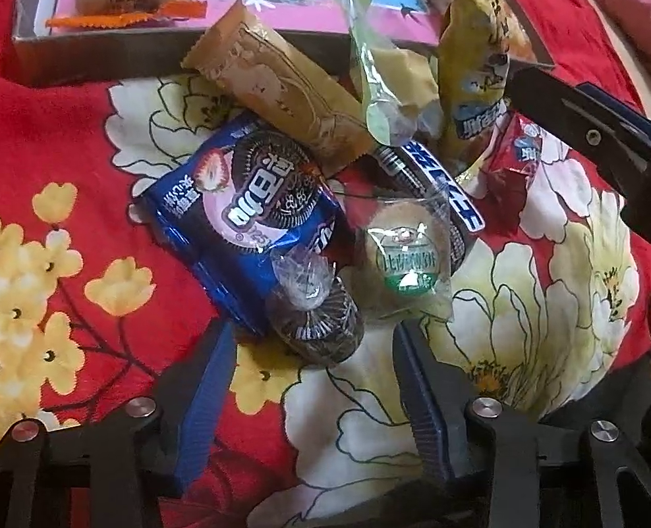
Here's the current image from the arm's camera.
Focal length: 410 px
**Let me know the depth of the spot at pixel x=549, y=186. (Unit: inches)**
8.8 in

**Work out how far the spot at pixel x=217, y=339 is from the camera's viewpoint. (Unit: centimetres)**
10.6 cm

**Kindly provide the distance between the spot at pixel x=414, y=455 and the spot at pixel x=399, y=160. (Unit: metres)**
0.124 m

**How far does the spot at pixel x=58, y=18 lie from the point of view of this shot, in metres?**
0.118 m

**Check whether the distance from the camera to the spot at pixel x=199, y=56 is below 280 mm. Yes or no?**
Yes

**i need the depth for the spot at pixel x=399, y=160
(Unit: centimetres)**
16.7 cm

